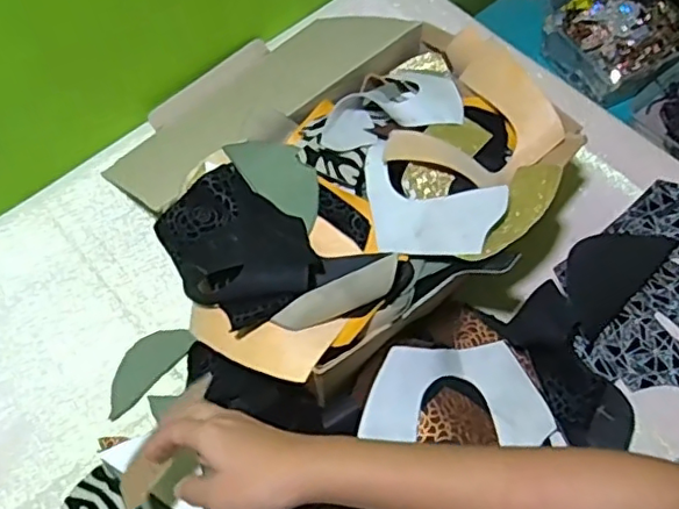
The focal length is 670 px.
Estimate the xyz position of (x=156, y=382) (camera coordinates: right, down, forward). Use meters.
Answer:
(-0.164, 0.115, 0.599)

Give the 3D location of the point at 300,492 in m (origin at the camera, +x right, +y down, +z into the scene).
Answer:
(-0.024, 0.143, 0.403)

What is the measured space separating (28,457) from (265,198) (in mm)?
301

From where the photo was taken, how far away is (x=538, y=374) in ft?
1.89

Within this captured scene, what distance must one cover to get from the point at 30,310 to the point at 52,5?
0.921 ft

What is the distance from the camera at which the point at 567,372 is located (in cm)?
57.3

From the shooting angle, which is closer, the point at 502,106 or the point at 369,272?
the point at 369,272

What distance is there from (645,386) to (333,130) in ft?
1.14

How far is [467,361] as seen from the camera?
0.57m

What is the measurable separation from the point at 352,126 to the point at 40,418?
37.8cm

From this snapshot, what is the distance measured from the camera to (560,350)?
1.919 ft

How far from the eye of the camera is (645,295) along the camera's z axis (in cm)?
61.3

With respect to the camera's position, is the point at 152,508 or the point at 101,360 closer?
the point at 152,508

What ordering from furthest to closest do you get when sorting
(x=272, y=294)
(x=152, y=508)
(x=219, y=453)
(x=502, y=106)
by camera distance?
1. (x=502, y=106)
2. (x=152, y=508)
3. (x=272, y=294)
4. (x=219, y=453)

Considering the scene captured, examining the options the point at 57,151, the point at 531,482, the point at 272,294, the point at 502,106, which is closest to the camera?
the point at 531,482

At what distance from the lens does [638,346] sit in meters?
0.59

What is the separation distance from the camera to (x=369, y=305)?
0.51 metres

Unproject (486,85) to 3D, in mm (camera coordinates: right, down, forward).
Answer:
(133, -154, 606)

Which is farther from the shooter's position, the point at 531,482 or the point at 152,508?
the point at 152,508

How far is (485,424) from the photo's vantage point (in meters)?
0.56

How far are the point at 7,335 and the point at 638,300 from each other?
0.59m

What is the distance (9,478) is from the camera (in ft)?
1.84

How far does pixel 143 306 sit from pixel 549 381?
1.252 feet
